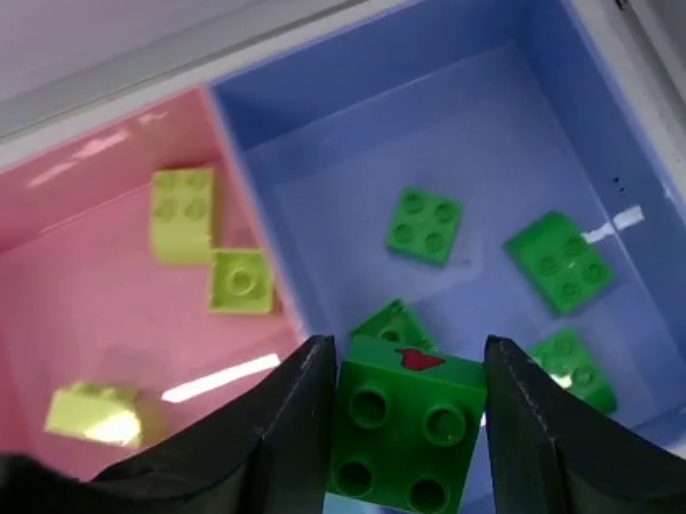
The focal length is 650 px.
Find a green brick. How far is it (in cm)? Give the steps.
Pixel: (401, 435)
Opposite edges: (386, 504), (421, 351)
Apparent size = sqrt((421 - 386)^2 + (504 - 351)^2) = 157 px
Real size ≈ 3.2 cm
Distance from the camera = focal length * real size / apparent size = 650 * 3.2 / 157 = 13.2 cm
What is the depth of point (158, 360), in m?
0.33
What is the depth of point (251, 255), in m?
0.32
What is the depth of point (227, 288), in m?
0.32
